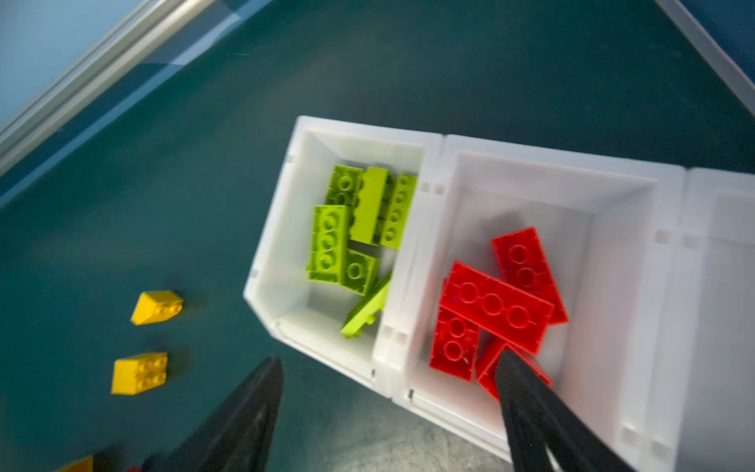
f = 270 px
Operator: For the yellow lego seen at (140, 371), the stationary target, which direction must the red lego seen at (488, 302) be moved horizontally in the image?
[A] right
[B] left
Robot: [B]
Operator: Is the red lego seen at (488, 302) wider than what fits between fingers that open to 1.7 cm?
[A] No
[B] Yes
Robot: [B]
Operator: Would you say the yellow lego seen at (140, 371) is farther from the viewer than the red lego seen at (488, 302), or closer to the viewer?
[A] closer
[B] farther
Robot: [B]
